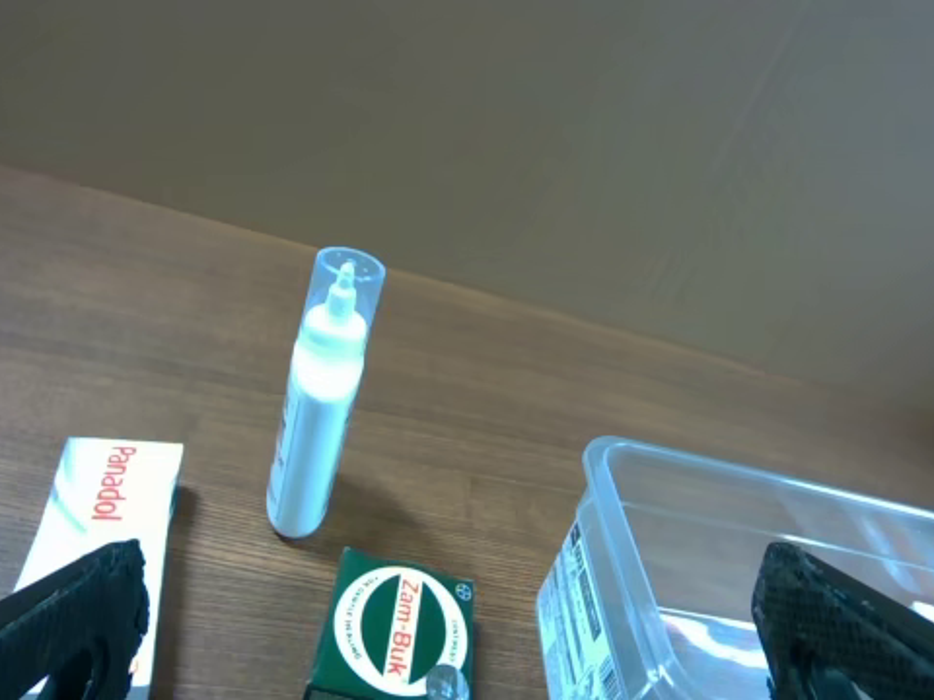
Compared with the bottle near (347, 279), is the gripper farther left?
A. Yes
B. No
B. No

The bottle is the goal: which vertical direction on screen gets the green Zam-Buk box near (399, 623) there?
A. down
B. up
B. up

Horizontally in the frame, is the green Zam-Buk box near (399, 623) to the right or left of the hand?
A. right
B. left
B. left

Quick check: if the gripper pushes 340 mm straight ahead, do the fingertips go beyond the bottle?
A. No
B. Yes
B. Yes

